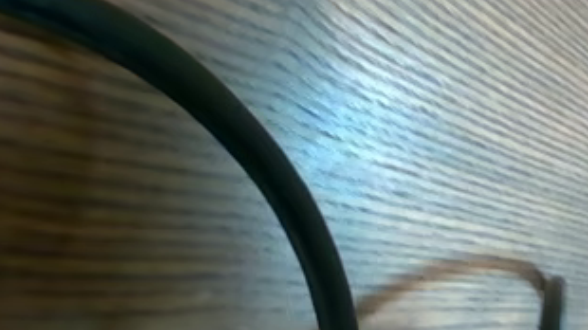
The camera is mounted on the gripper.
1. How far is point (220, 228) from me, looking through this camera? In metres, please. Digits only.
0.103
2. Is point (458, 25) nearer the camera than point (29, 95) is? Reply YES or NO.
NO.
3. Point (84, 253) — depth? In metres, please. Digits only.
0.089
4. Work out how far point (21, 93) is from the camera's viewpoint. In metres, please. Digits only.
0.078
5. how about point (148, 67), is it farther than 0.2 m from the camera
Reply YES or NO.
NO.
6. Is point (509, 224) more distant from the camera than 0.33 m? Reply YES or NO.
NO.
